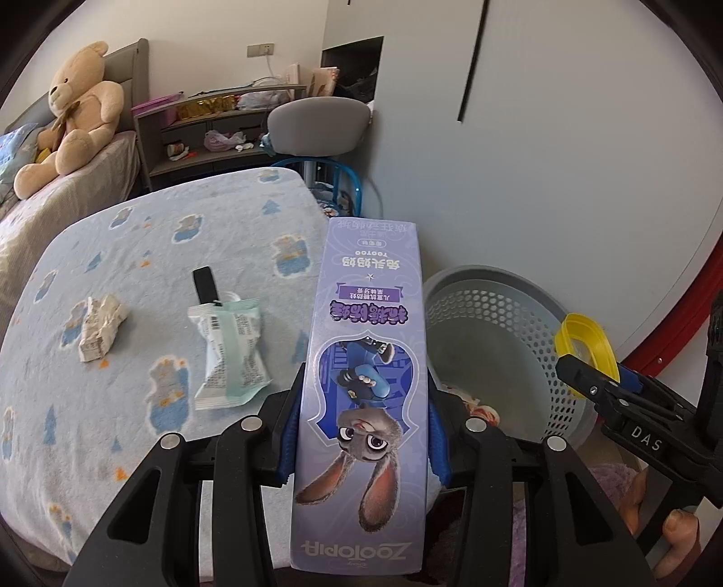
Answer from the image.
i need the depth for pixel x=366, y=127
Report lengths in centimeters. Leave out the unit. 86.9
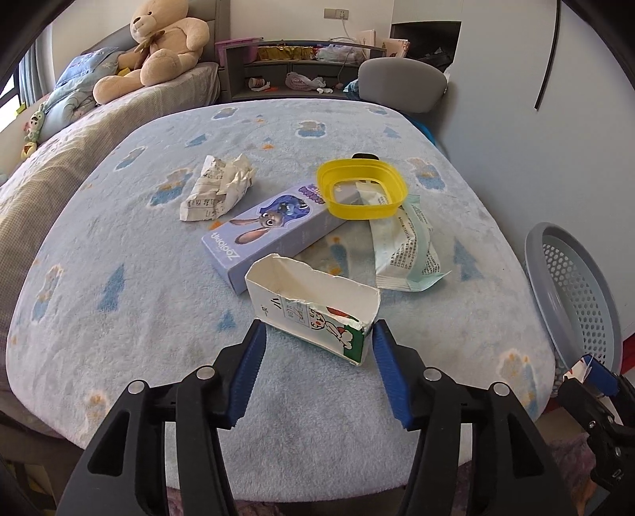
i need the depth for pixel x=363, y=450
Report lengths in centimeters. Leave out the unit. 11.8
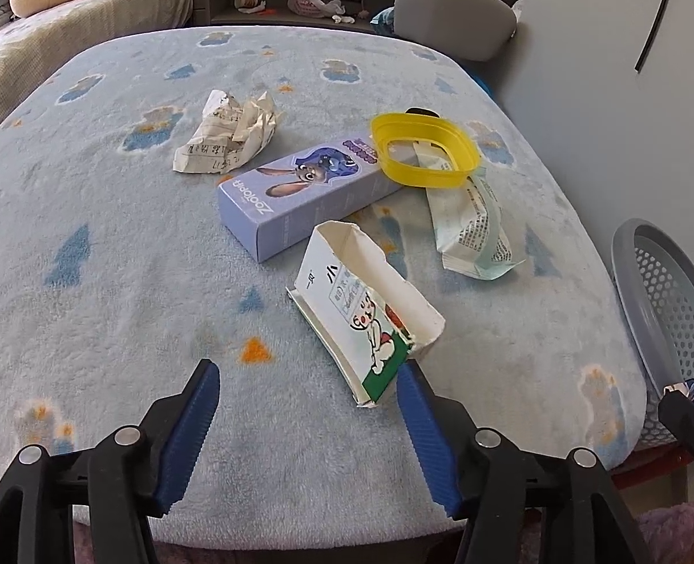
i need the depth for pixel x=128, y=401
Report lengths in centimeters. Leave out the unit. 13.9
